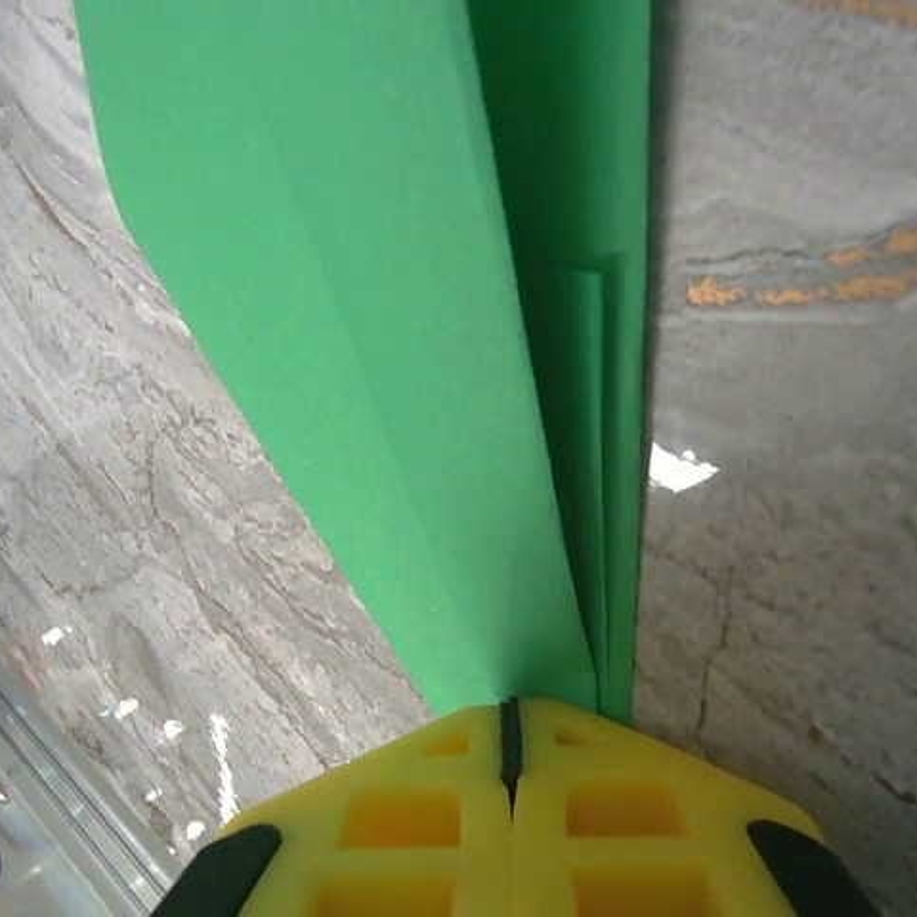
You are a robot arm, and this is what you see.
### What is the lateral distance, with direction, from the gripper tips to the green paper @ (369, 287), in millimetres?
16 left

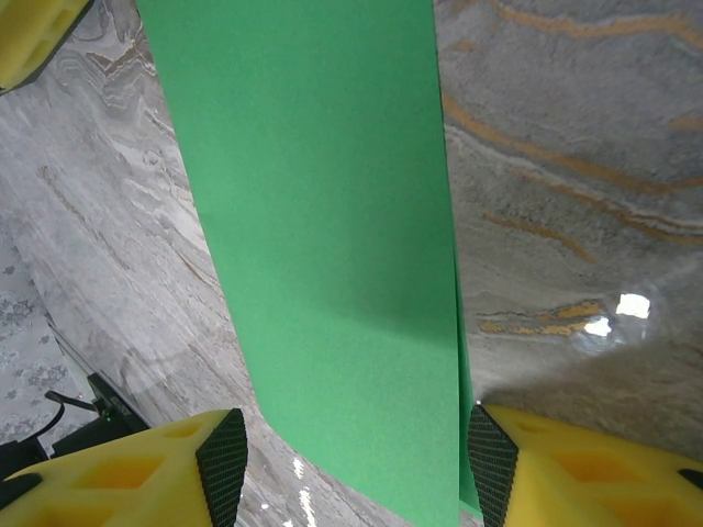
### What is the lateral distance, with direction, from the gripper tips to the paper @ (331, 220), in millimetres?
6 left

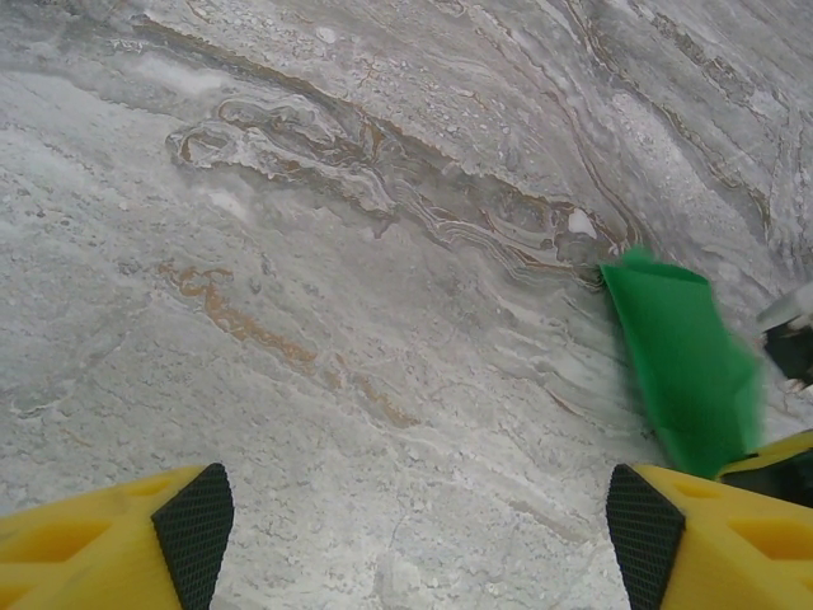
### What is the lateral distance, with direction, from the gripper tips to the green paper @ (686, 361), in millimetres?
155 right

